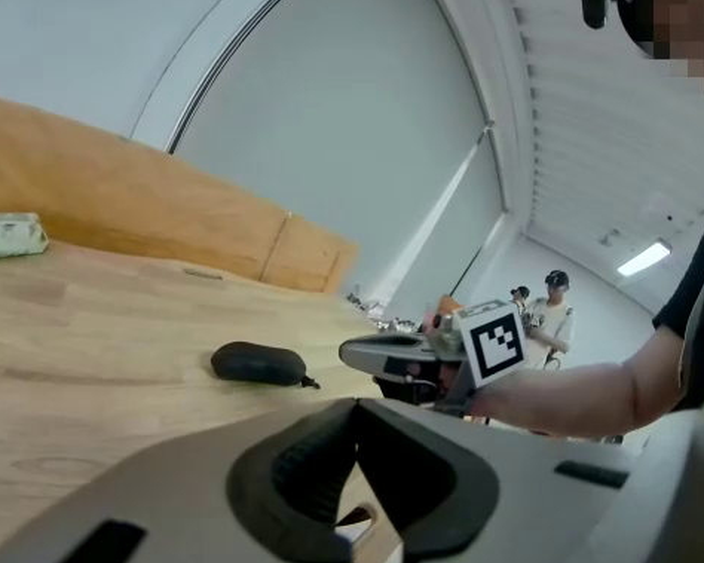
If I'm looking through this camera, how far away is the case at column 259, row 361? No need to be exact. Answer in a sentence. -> Along the camera's viewing axis, the case at column 259, row 361 is 13 in out.
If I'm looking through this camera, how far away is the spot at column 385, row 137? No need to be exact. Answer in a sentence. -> Along the camera's viewing axis, the spot at column 385, row 137 is 45 in out.
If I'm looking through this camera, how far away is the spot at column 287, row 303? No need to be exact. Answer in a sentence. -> Along the camera's viewing axis, the spot at column 287, row 303 is 28 in out.
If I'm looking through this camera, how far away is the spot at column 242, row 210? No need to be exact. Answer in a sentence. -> Along the camera's viewing axis, the spot at column 242, row 210 is 25 in out.
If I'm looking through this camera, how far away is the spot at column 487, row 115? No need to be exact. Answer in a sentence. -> Along the camera's viewing axis, the spot at column 487, row 115 is 64 in out.
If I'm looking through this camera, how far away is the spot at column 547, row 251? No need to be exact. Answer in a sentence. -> Along the camera's viewing axis, the spot at column 547, row 251 is 121 in out.
